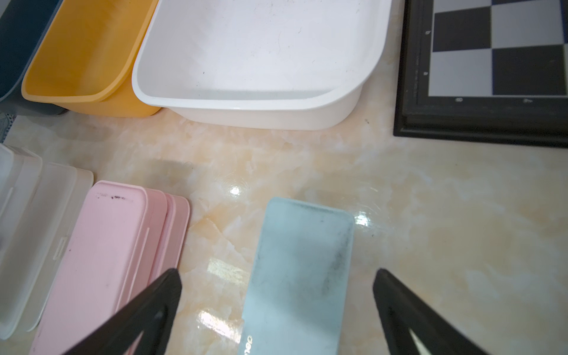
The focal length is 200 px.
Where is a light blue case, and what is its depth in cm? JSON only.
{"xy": [294, 302], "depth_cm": 12.7}
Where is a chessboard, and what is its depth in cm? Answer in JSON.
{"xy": [484, 79], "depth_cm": 14.0}
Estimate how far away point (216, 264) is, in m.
0.207
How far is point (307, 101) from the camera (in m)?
0.140
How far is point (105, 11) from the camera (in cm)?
38.7
